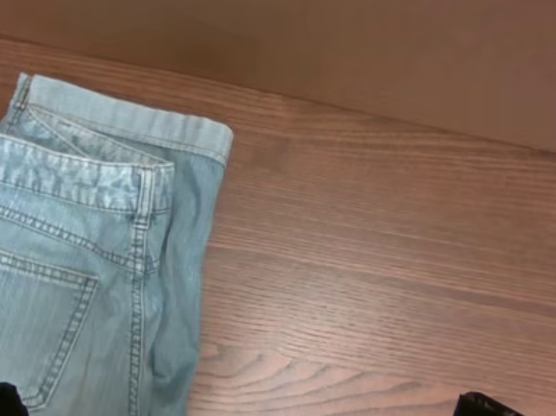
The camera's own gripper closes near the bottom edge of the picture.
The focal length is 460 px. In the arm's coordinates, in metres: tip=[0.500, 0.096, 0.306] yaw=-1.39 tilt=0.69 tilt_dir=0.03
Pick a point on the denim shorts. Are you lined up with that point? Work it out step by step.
Denim shorts: at (37, 291)
Going straight down, the gripper lands at: (194, 366)
Error right in the picture ≈ -0.128 m
Error up in the picture ≈ 0.058 m
Picture right, in the arm's axes = (cos(yaw), sin(yaw)) = (cos(-1.39), sin(-1.39)) = (0.180, -0.984)
Picture up, in the arm's axes = (-sin(yaw), cos(yaw)) = (0.984, 0.180)
Move = error right × picture right + error up × picture up = -0.128 × (0.180, -0.984) + 0.058 × (0.984, 0.180) = (0.034, 0.136) m
Target = tip + move = (0.500, 0.096) + (0.034, 0.136) = (0.534, 0.232) m
Distance to move = √(0.034² + 0.136²) = 0.140 m
Lined up (within 0.02 m)? 0.140 ≥ 0.02, so no
